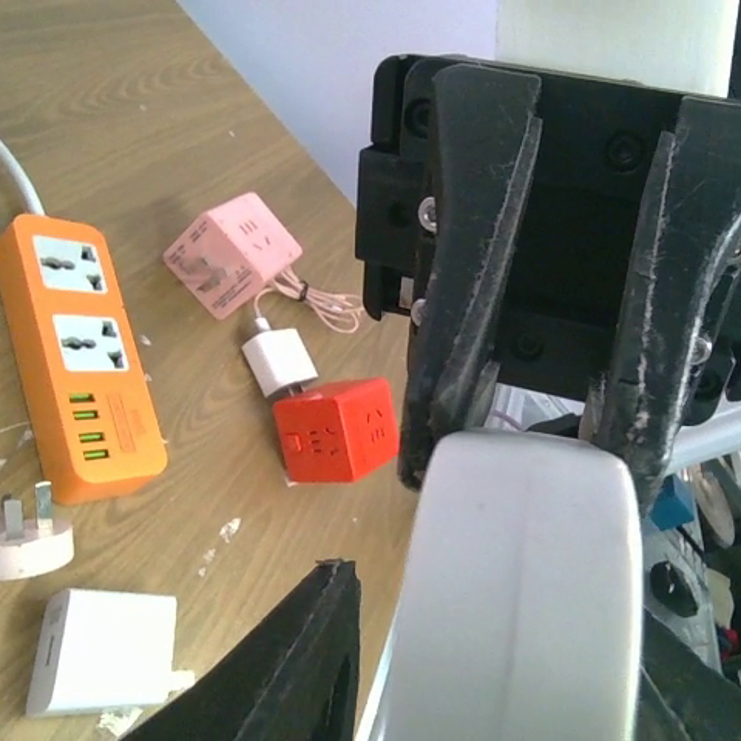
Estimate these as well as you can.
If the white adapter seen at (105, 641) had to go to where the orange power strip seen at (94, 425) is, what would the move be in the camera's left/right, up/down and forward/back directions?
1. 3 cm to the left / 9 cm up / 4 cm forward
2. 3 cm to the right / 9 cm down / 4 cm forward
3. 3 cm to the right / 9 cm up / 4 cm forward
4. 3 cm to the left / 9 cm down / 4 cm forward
1
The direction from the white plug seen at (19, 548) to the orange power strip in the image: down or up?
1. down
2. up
2
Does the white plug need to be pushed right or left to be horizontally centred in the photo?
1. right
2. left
1
